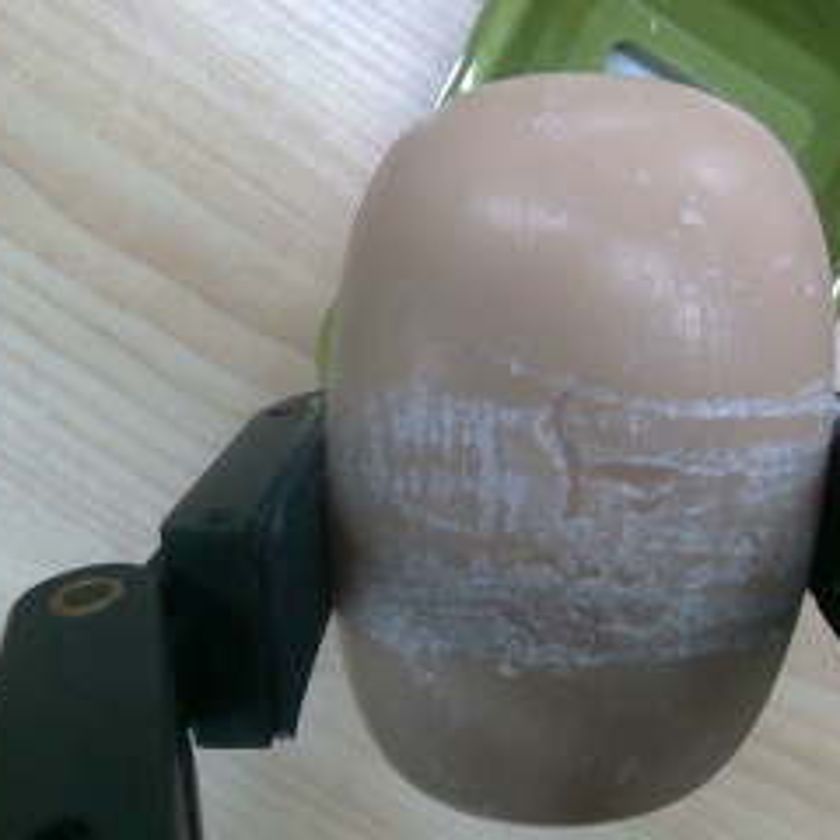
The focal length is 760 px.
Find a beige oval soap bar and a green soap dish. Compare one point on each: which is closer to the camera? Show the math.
Beige oval soap bar: pixel (582, 404), depth ≈ 6.9 cm
Green soap dish: pixel (831, 64), depth ≈ 16.1 cm
Depths: 6.9 < 16.1
Closer: beige oval soap bar
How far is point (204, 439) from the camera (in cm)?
18.7
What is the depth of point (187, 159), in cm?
17.2
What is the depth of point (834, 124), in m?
0.169
